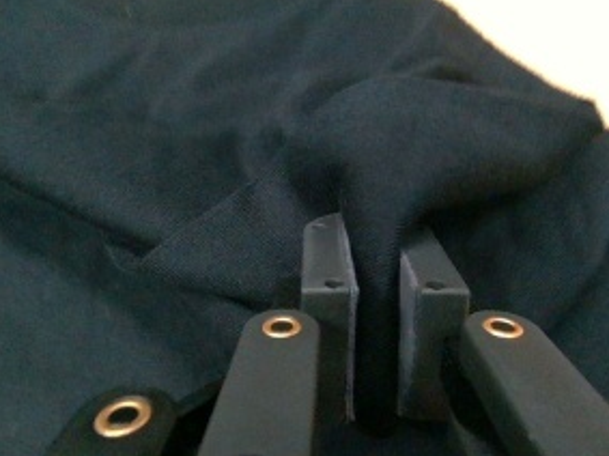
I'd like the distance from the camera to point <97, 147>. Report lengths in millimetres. 170
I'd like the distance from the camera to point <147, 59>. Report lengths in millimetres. 191
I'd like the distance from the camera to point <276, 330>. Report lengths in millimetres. 76
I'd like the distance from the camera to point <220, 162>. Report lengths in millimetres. 163
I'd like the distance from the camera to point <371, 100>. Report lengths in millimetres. 127
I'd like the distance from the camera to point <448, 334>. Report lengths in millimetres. 80
